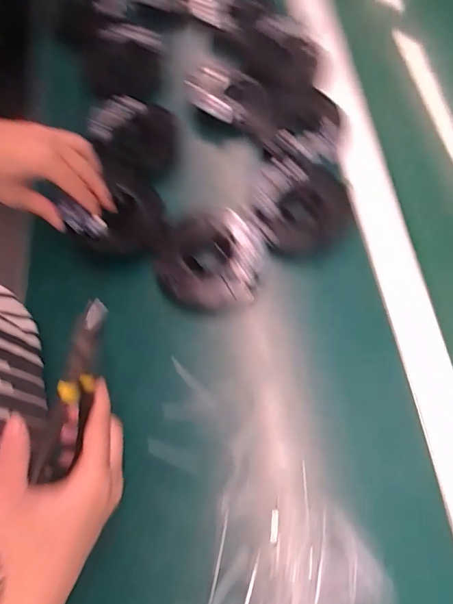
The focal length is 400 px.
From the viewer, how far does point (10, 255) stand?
0.365 metres

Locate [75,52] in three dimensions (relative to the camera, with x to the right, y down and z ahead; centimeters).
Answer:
(-20.0, -33.1, 53.6)

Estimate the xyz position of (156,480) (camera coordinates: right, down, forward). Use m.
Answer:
(-0.057, 0.145, 0.329)

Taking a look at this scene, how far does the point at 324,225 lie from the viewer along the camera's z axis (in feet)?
1.308

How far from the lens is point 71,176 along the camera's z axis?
0.344 metres

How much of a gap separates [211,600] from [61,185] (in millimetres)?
346

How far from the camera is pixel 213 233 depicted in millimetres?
395

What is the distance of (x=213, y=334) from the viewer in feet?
1.226

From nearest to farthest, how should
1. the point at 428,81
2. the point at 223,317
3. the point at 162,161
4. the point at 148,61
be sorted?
the point at 223,317, the point at 162,161, the point at 148,61, the point at 428,81

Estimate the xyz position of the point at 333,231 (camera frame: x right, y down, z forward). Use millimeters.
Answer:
(105, -69, 396)

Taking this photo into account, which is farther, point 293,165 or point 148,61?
point 148,61

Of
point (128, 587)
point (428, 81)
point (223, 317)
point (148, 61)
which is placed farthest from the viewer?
point (428, 81)

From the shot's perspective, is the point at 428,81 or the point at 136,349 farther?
the point at 428,81

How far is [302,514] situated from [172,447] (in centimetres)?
11.5

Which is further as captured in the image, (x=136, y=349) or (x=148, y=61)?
(x=148, y=61)

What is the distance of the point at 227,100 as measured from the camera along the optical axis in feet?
1.485

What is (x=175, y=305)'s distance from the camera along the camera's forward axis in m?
0.383

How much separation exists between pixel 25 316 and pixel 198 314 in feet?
0.497

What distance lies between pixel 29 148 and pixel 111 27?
0.281 m

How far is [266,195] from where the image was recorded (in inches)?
16.09

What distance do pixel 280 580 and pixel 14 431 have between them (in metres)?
0.218

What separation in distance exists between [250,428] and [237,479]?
0.134ft

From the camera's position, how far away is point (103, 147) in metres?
0.439
